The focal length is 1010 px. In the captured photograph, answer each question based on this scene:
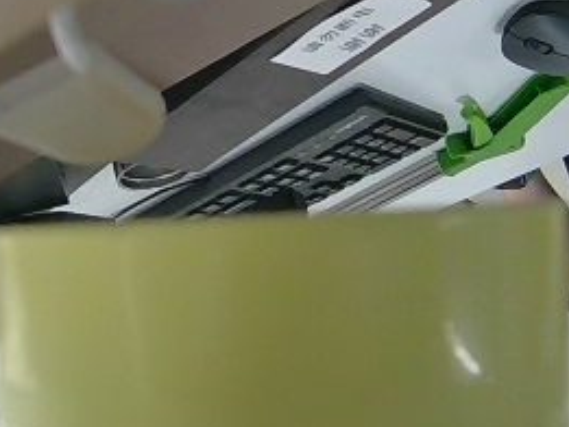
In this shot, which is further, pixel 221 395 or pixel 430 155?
pixel 430 155

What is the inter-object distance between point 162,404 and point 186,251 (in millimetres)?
14

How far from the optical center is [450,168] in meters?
0.95

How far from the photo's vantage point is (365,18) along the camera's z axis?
53.9cm

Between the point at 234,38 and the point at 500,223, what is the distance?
0.36 m

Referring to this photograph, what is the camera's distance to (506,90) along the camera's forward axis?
86.4 cm

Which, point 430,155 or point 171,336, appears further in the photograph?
point 430,155

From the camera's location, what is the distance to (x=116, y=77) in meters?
0.13

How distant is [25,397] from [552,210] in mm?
63

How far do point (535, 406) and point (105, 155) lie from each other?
0.233ft

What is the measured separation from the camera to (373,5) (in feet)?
1.72

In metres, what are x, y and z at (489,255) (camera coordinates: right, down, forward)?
(0.019, 0.004, 0.099)

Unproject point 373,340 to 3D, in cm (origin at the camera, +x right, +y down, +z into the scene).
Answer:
(0.8, 1.1, 9.3)

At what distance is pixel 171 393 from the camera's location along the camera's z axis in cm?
9.4

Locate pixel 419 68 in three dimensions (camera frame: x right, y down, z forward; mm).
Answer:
(104, -112, 780)

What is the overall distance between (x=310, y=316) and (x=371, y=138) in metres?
0.75

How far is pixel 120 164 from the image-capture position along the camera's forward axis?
0.66m

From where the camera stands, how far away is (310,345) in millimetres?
92

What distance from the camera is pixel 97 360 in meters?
0.10
